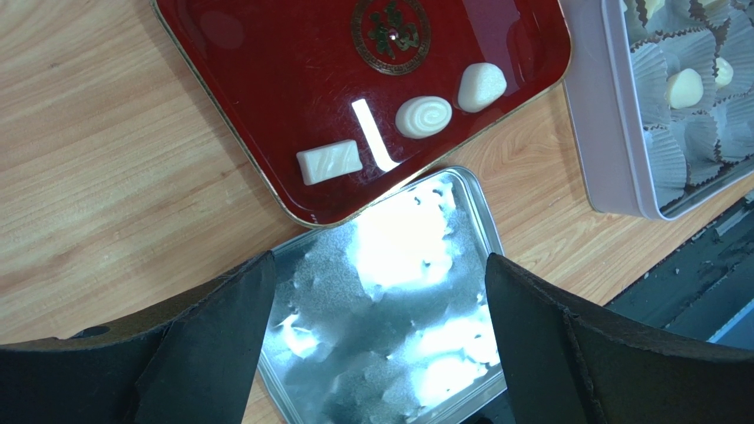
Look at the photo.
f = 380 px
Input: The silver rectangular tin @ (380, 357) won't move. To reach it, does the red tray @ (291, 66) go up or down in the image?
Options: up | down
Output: down
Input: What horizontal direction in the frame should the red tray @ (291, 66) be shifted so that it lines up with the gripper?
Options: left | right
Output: right
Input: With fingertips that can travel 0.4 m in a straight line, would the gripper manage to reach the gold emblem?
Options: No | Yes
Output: Yes
